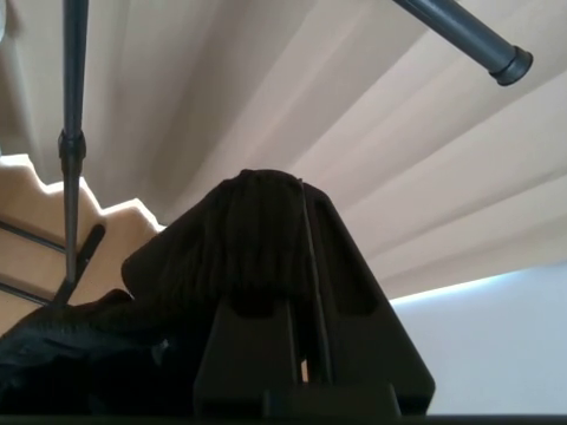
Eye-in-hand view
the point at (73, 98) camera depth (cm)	38.9
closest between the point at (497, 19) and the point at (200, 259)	point at (200, 259)
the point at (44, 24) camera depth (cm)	67.3
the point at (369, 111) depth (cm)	69.9
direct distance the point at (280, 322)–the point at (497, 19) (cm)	56.6
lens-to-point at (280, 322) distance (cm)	8.3
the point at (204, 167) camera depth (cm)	94.6
